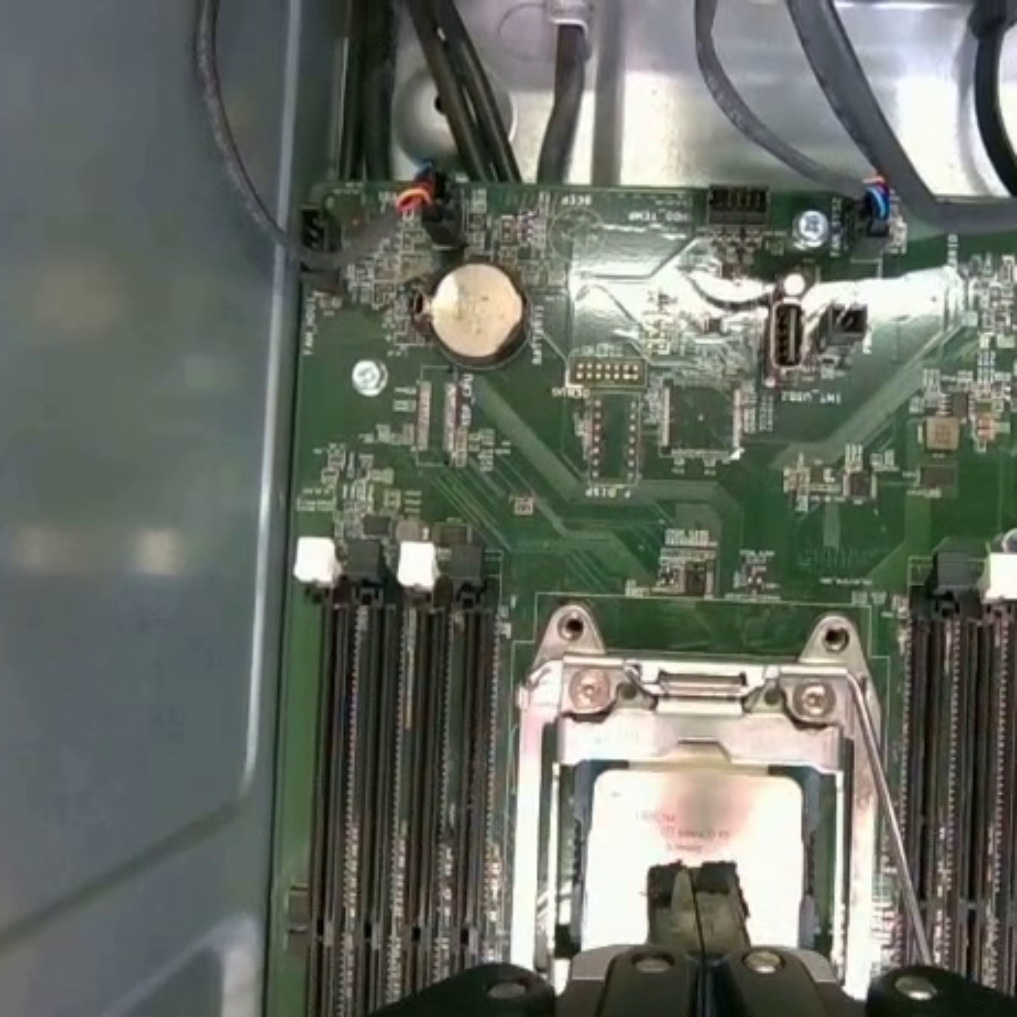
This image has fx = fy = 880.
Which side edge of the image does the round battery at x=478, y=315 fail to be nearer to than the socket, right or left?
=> right
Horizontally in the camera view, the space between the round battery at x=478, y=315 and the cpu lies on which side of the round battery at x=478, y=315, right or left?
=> right
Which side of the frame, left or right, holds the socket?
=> right
